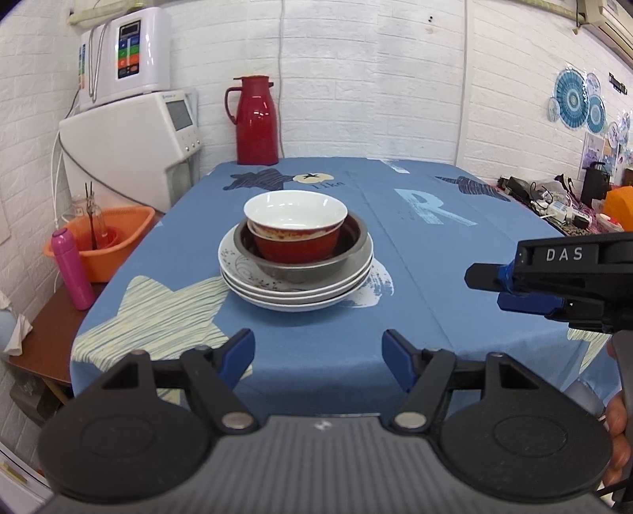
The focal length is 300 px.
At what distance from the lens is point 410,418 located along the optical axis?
0.194ft

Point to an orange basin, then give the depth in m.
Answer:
[107,237], 0.667 m

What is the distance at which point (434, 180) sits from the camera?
79.4cm

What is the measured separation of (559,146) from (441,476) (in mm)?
1617

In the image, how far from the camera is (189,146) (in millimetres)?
775

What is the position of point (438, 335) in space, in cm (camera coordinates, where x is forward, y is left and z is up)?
(28.2, -11.4, -7.5)

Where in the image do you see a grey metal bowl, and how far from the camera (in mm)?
(356,247), 297 mm

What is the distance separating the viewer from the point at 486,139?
3.317 feet

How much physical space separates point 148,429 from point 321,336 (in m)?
0.24

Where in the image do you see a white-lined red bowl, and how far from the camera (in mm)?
[296, 216], 329 mm

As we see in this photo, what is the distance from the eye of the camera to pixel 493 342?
0.887 ft

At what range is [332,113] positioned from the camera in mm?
929

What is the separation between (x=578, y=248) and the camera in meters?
0.10

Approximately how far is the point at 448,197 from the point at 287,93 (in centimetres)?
63.0

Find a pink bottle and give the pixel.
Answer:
(71, 269)

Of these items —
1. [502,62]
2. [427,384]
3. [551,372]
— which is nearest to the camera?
[427,384]

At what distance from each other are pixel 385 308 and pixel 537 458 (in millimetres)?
284

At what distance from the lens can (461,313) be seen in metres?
0.31

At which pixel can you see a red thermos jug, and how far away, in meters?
(255, 121), 0.814 meters

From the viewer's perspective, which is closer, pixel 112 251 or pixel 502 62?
pixel 112 251

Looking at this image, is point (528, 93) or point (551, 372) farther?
point (528, 93)

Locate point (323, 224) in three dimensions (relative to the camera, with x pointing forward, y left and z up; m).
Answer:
(0.316, 0.003, 0.042)

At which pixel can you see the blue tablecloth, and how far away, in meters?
(396, 277), 0.373 meters
